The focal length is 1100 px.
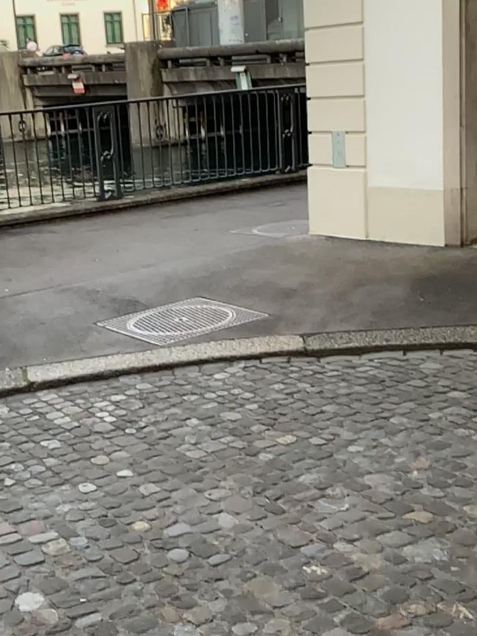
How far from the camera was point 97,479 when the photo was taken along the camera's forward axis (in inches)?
172

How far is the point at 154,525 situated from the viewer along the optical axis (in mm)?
3852

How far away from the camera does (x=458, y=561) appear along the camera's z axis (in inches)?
132

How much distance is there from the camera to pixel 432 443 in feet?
14.5

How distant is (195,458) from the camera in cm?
448
